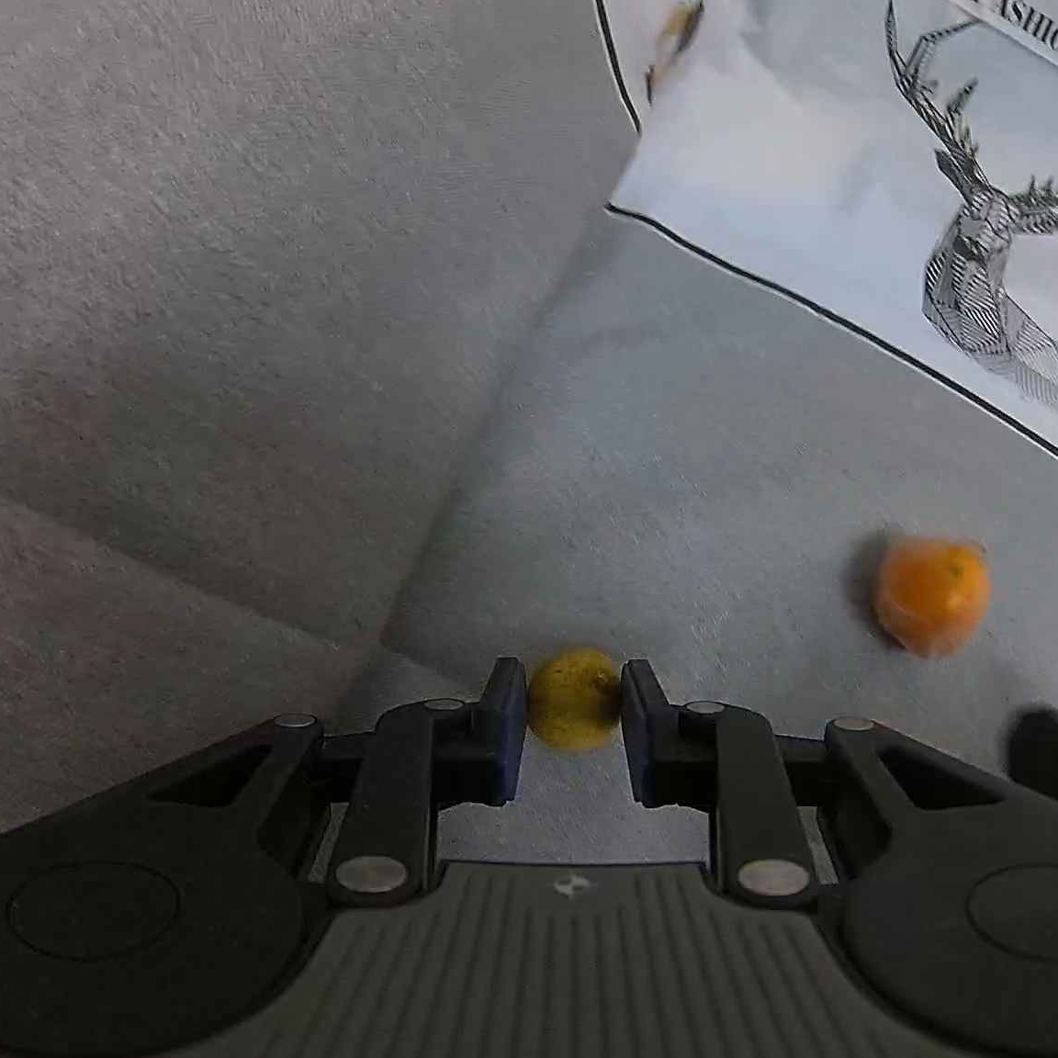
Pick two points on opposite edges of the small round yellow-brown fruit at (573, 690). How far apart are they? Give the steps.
Actual size ≈ 2.3 cm
Endpoints: (573, 649), (573, 750)
Size in pixels = 750 - 649 = 101 px
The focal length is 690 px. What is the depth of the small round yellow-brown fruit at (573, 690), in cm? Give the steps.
Distance from the camera = focal length × actual size / size in pixels = 690 × 2.3 / 101 = 15.7 cm
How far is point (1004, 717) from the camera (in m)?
0.210
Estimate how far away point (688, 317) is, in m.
0.262
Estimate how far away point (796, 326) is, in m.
0.273
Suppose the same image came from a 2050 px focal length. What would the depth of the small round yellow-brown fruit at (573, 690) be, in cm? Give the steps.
Distance from the camera = focal length × actual size / size in pixels = 2050 × 2.3 / 101 = 46.7 cm
